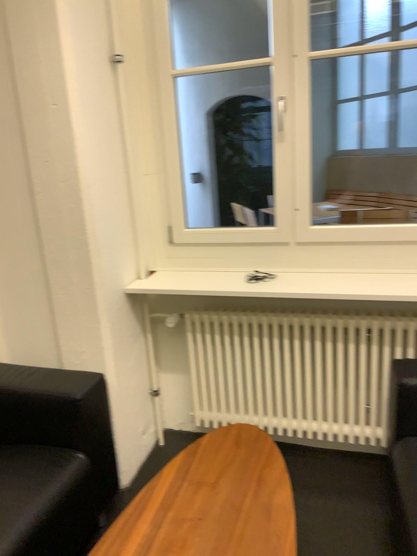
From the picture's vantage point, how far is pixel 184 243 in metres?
2.33

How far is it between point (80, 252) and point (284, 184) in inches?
37.3

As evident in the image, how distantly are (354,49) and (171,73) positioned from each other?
0.82 m

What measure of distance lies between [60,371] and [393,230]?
1.50 m

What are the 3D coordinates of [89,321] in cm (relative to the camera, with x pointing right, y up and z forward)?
(-50, -21, 197)

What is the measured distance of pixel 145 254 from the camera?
2285 millimetres

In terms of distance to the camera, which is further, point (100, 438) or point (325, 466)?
point (325, 466)

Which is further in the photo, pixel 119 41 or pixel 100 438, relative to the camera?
pixel 119 41

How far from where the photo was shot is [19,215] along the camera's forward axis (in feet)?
6.45

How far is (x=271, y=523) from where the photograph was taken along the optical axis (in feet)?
4.47

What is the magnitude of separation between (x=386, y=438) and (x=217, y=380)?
839mm

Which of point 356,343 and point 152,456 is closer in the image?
point 356,343

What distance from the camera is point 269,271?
2166 millimetres

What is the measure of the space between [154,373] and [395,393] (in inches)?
45.8

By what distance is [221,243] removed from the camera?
2.28 metres

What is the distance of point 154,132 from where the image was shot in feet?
7.22

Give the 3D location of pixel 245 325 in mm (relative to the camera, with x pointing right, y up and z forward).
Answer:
(174, -248, 2135)

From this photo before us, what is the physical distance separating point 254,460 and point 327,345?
0.63 metres

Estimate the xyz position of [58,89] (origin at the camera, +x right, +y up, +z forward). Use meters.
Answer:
(-0.56, 0.68, 1.74)

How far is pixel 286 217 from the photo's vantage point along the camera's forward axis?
2.14 metres

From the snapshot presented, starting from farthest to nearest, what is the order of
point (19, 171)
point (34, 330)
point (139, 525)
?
point (34, 330) → point (19, 171) → point (139, 525)

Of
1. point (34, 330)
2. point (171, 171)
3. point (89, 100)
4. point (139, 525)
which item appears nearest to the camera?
point (139, 525)

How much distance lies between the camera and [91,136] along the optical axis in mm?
1784
